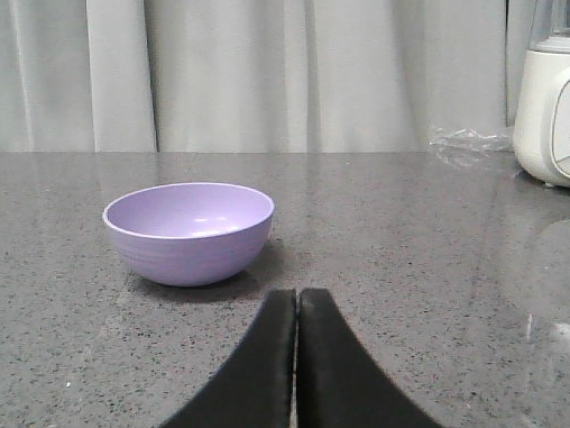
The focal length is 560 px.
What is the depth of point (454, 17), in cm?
86.0
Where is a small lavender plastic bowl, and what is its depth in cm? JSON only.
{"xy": [181, 242], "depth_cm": 38.6}
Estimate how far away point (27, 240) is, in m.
0.531
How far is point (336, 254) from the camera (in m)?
0.506
